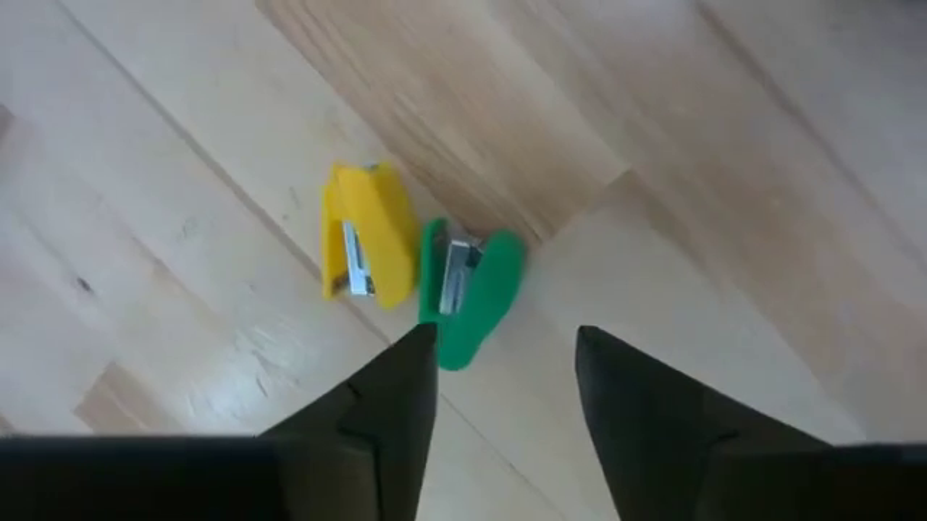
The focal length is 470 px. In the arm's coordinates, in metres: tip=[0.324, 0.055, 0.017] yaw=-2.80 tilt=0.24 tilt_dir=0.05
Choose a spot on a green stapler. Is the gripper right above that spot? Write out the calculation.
Green stapler: pixel (471, 298)
Going straight down, the gripper lands at: (524, 301)
Offset right in the image ≈ -0.011 m
Offset up in the image ≈ 0.008 m
Image right, in the arm's axes = (cos(yaw), sin(yaw)) = (cos(-2.80), sin(-2.80)) = (-0.942, -0.335)
Image up, in the arm's axes = (-sin(yaw), cos(yaw)) = (0.335, -0.942)
Move = offset right * image right + offset up * image up = -0.011 * (-0.942, -0.335) + 0.008 * (0.335, -0.942) = (0.013, -0.004) m
Target = tip + move = (0.324, 0.055) + (0.013, -0.004) = (0.337, 0.051) m
Length of the move = sqrt(0.013^2 + (-0.004)^2) = 0.014 m
Lined up (within 0.02 m)? 0.014 < 0.02, so yes
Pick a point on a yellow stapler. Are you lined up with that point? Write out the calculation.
Yellow stapler: pixel (359, 233)
Going straight down, the gripper lands at: (524, 301)
Offset right in the image ≈ -0.036 m
Offset up in the image ≈ 0.023 m
Image right, in the arm's axes = (cos(yaw), sin(yaw)) = (cos(-2.80), sin(-2.80)) = (-0.942, -0.335)
Image up, in the arm's axes = (-sin(yaw), cos(yaw)) = (0.335, -0.942)
Move = offset right * image right + offset up * image up = -0.036 * (-0.942, -0.335) + 0.023 * (0.335, -0.942) = (0.042, -0.010) m
Target = tip + move = (0.324, 0.055) + (0.042, -0.010) = (0.366, 0.045) m
Length of the move = sqrt(0.042^2 + (-0.010)^2) = 0.043 m
Lined up (within 0.02 m)? 0.043 >= 0.02, so no
